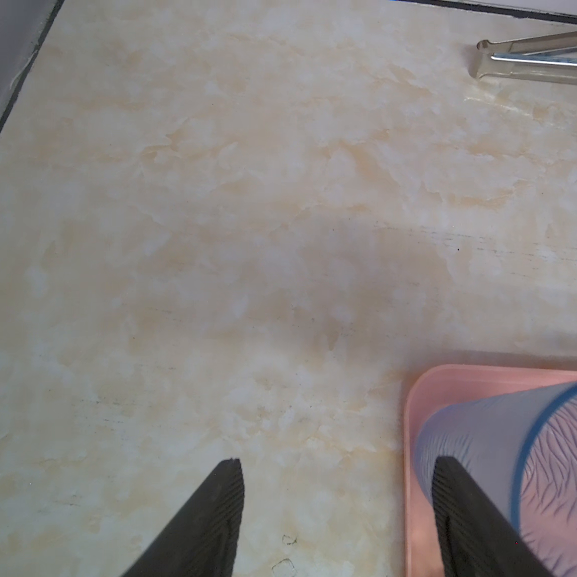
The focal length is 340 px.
sideways move to the salmon-pink tray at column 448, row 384 - 0.081 metres right
approach-axis distance from the fingertips to the salmon-pink tray - 0.119 metres
